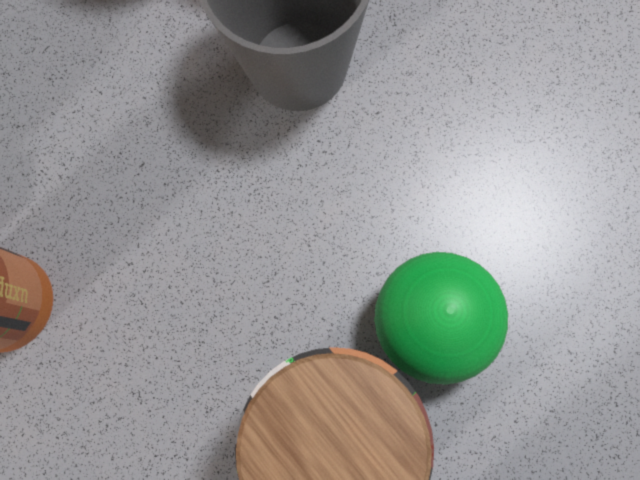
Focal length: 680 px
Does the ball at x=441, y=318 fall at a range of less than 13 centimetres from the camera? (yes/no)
No.
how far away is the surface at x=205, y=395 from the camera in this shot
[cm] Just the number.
37.4
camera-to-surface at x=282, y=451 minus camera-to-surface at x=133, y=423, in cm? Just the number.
-10.5
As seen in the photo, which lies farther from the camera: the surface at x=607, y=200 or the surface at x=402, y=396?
surface at x=607, y=200
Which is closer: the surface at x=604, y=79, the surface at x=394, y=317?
surface at x=394, y=317
